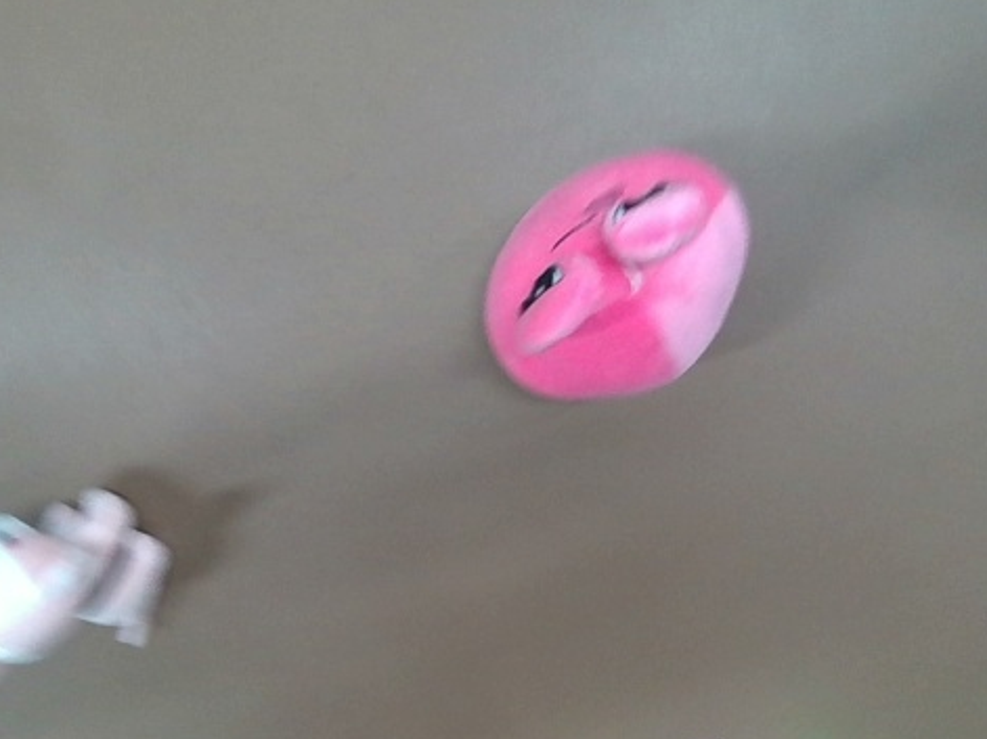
Tell me how far into the scene the small pale pink-and-white puppy plush at (15, 585) sits, measured from the camera. (Unit: cm) Reply in plain English.
Answer:
That's 62.5 cm.
Looking at the picture, what's the actual width of the pink toy at (615, 279) (cm)? Reply in plain English.
Answer:
16.6 cm
Tell me the distance between the camera and the pink toy at (615, 279). (Unit: cm) Reply in plain English.
Answer:
It's 47.2 cm away.
